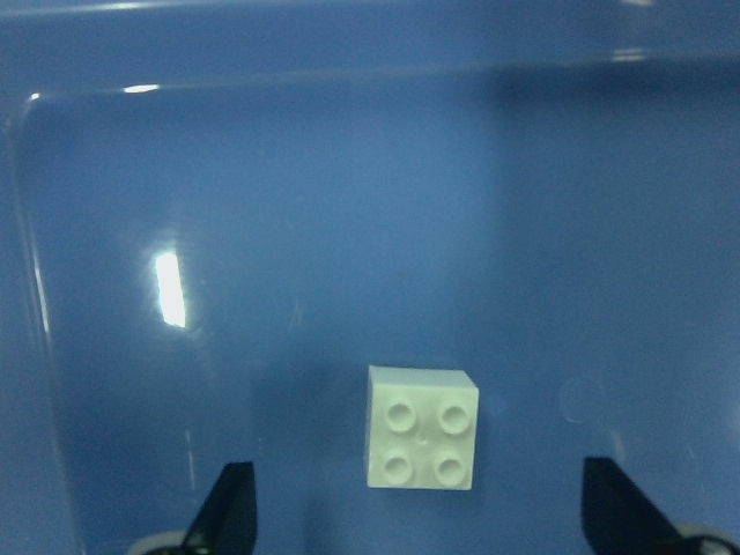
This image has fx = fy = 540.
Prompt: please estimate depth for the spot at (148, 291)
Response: I'd say 17.7 centimetres.

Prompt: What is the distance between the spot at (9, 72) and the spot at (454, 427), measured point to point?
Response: roughly 17.5 centimetres

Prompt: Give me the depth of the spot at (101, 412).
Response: It's 18.0 centimetres away.

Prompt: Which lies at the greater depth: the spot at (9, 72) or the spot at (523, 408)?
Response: That's the spot at (523, 408).

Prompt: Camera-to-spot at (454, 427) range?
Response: I'd estimate 17.1 centimetres.

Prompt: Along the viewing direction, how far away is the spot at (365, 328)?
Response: It's roughly 18.6 centimetres from the lens.

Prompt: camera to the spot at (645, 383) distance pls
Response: The spot at (645, 383) sits about 19.9 centimetres away.

